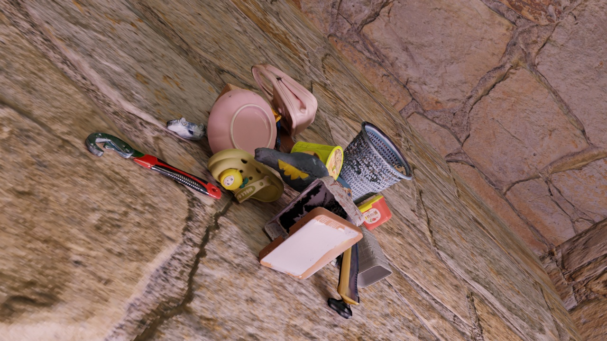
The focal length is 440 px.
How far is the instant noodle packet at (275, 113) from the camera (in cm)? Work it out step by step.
Edge pixels: (254, 93), (277, 122)
Physical size ≈ 10.6 cm
Size in pixels = √((277 - 254)² + (122 - 93)²) = 37 px
Distance = focal length · physical size / size in pixels = 440 · 10.6 / 37 = 126.1 cm
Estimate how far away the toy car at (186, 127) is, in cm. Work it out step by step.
Edge pixels: (167, 121), (205, 135)
Physical size ≈ 8.6 cm
Size in pixels = √((205 - 167)² + (135 - 121)²) = 40 px
Distance = focal length · physical size / size in pixels = 440 · 8.6 / 40 = 94.6 cm
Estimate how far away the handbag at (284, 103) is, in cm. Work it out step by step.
Edge pixels: (259, 63), (302, 132)
Physical size ≈ 23.6 cm
Size in pixels = √((302 - 259)² + (132 - 63)²) = 81 px
Distance = focal length · physical size / size in pixels = 440 · 23.6 / 81 = 128.2 cm
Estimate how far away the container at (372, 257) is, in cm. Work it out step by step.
Edge pixels: (362, 226), (364, 287)
Physical size ≈ 15.1 cm
Size in pixels = √((364 - 362)² + (287 - 226)²) = 61 px
Distance = focal length · physical size / size in pixels = 440 · 15.1 / 61 = 108.9 cm
